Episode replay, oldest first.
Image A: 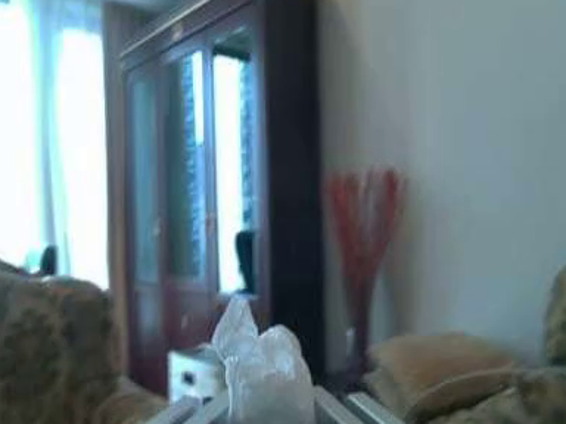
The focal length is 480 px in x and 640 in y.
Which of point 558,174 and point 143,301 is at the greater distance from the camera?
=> point 143,301
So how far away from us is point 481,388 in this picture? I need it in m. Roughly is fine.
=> 1.6 meters
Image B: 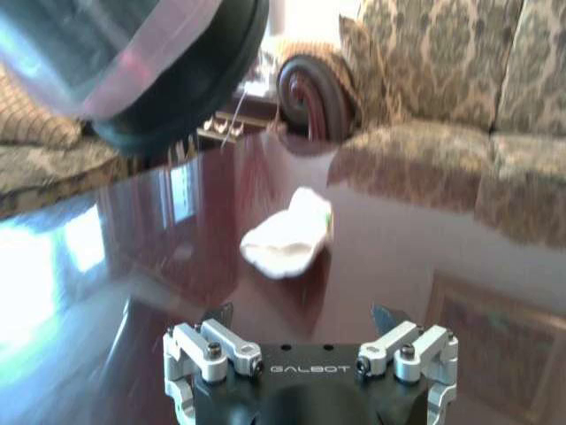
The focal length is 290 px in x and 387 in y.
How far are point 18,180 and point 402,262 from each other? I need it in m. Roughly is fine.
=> 0.8 meters
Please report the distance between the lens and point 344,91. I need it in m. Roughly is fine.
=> 1.2 meters
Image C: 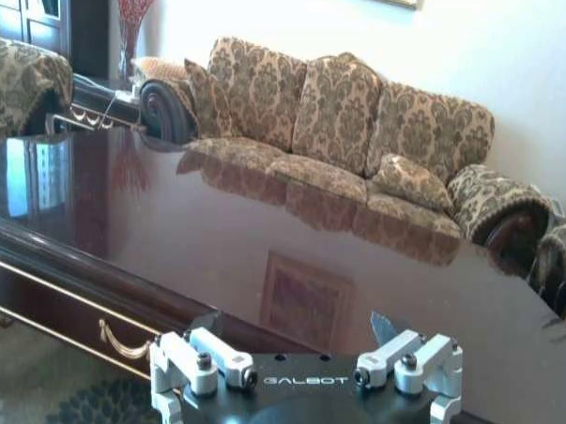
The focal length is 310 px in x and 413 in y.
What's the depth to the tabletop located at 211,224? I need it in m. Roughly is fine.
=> 0.8 meters
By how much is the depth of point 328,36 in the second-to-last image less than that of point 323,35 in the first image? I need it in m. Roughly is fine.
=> 0.7 meters
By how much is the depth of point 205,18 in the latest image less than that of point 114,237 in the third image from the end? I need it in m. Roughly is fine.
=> 0.9 meters
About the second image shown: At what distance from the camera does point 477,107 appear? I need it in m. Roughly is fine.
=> 1.4 meters
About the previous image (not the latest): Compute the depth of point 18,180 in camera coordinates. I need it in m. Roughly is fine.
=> 0.6 meters
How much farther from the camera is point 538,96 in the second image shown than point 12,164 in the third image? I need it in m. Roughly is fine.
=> 0.4 meters
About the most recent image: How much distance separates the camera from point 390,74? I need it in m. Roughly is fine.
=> 2.4 meters
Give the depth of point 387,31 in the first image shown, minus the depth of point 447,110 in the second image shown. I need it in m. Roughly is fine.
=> 1.0 meters
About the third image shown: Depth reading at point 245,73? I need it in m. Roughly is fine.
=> 2.3 meters
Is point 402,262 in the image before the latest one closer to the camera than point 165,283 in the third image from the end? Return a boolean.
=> true
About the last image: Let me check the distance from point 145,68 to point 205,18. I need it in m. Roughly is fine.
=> 0.7 meters
